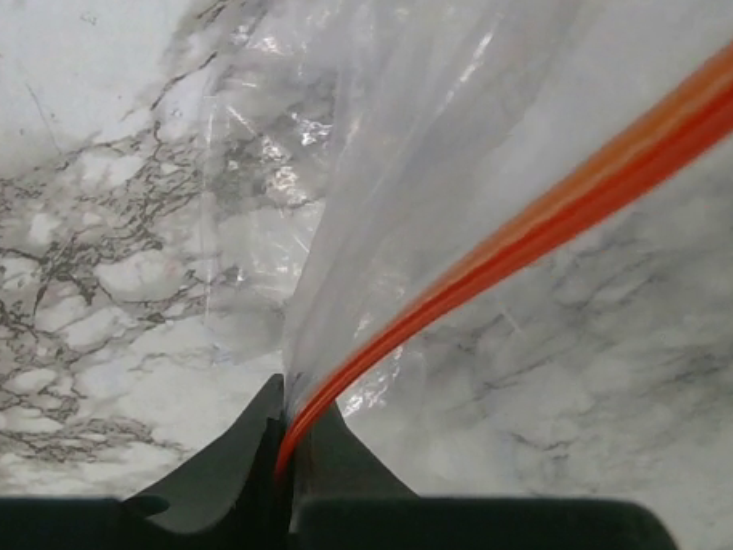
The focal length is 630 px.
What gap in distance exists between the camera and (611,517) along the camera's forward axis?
1.31 inches

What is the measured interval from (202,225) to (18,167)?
0.275 ft

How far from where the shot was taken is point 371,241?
0.912 ft

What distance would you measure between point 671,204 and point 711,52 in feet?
0.197

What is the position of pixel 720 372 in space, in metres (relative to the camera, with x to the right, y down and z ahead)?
(0.157, 0.044, 0.286)

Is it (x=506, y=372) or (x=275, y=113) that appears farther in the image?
(x=506, y=372)

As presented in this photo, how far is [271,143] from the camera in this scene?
26.5 centimetres

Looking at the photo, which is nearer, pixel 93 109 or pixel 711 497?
pixel 93 109

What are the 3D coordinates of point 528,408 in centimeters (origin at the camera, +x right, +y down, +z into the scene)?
(7.3, 6.1, 28.8)

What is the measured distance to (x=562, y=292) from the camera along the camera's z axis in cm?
27.8

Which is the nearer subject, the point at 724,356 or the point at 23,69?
the point at 23,69

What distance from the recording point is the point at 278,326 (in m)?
0.280

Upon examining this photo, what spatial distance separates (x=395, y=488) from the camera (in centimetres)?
8.2

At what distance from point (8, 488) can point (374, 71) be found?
263 mm

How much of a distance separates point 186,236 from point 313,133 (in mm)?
70

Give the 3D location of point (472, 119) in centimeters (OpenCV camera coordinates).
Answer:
(4.3, -6.4, 26.5)

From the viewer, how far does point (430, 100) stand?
0.263 metres

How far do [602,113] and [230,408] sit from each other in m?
0.205

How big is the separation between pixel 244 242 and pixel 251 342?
0.148 feet

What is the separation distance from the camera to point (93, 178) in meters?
0.266

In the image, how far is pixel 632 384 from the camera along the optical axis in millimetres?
286
